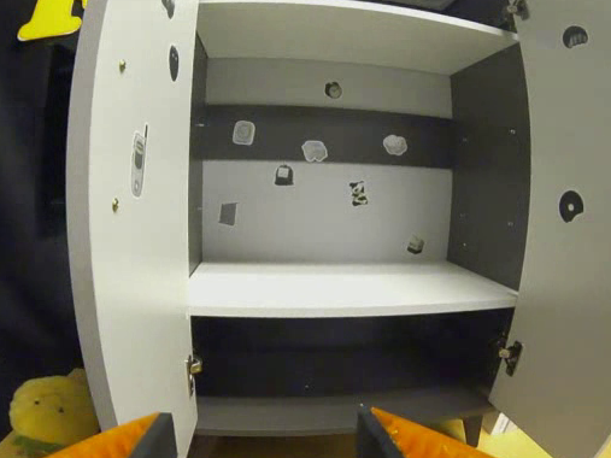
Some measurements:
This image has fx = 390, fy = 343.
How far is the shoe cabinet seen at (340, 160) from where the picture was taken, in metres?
About 0.742 meters
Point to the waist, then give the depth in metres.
No waist in view
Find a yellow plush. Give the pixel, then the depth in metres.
(51, 406), 0.436 meters
